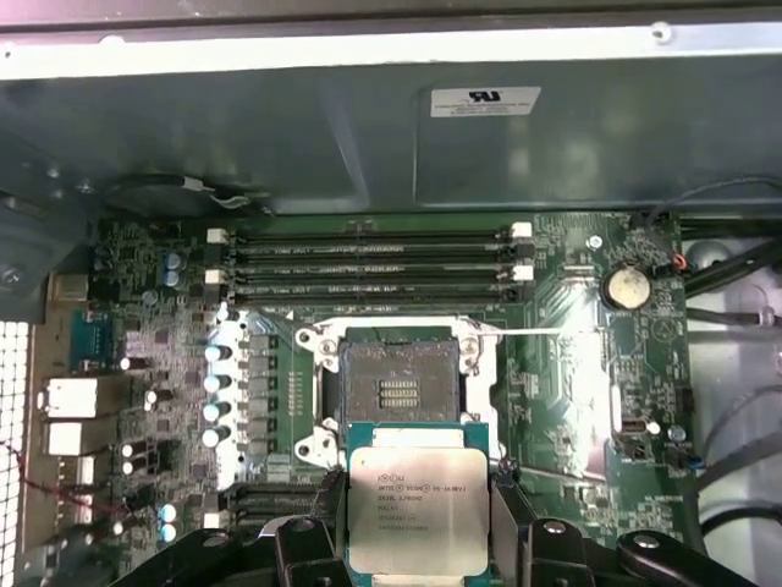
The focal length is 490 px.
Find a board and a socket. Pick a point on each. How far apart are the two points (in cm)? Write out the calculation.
Board: pixel (574, 405), depth ≈ 23.8 cm
Socket: pixel (397, 389), depth ≈ 24.0 cm
Offset across the image ≈ 8.8 cm
Depth offset = 24.0 − 23.8 = 0.2 cm
Straight-line distance = √(offset across the image² + depth offset²) = √(8.8² + 0.2²) = 8.8 cm
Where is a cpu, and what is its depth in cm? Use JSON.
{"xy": [418, 491], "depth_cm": 14.8}
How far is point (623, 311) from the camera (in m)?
0.242
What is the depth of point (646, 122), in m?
0.151
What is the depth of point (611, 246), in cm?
24.5
